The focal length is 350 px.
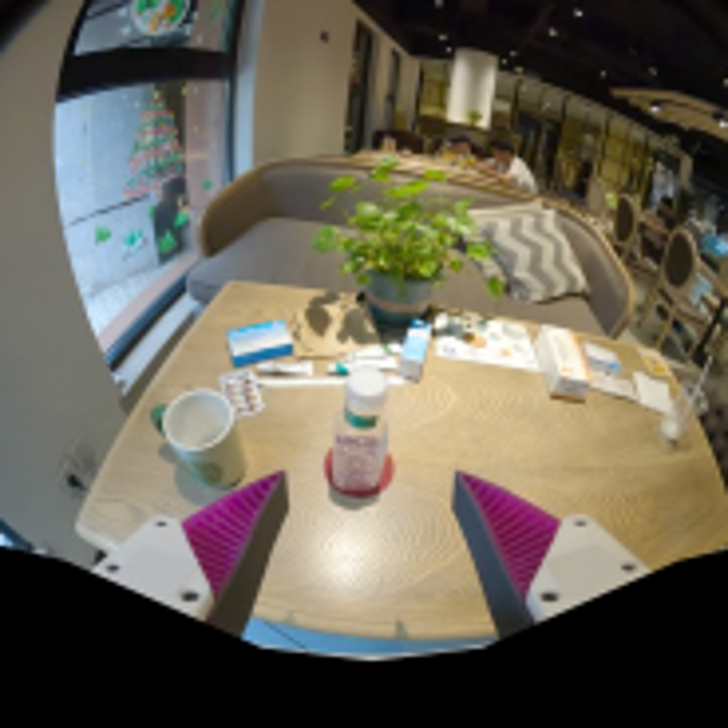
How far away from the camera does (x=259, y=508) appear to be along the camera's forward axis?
119mm

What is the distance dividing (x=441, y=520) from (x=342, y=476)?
0.431 ft

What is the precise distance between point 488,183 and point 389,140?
221.2cm

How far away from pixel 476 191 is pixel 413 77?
5102 mm

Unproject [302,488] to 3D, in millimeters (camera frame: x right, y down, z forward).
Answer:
(-75, 152, 399)

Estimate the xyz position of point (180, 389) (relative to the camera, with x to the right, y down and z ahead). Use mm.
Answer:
(-292, 43, 494)

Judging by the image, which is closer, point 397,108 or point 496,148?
point 496,148

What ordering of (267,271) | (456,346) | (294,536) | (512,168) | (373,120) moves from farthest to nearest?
(373,120)
(512,168)
(267,271)
(456,346)
(294,536)

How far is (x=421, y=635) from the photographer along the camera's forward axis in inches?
10.70

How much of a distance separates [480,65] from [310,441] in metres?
5.354

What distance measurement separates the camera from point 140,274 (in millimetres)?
1118

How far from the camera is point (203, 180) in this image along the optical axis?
1357 mm

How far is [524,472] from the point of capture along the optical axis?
433 millimetres

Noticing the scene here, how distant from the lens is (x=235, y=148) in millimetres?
1465

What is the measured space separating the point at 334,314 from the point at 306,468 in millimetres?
293

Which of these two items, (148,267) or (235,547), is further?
(148,267)

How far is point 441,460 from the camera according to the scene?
0.445 meters

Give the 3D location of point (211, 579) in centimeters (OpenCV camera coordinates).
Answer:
(-4.2, 6.0, 7.5)

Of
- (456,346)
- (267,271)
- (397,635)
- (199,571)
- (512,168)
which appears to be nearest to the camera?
(199,571)

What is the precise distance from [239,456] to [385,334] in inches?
13.73

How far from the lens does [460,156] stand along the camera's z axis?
2647 millimetres

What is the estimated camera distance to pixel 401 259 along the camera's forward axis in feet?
1.775

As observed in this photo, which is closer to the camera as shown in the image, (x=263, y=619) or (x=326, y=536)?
(x=263, y=619)
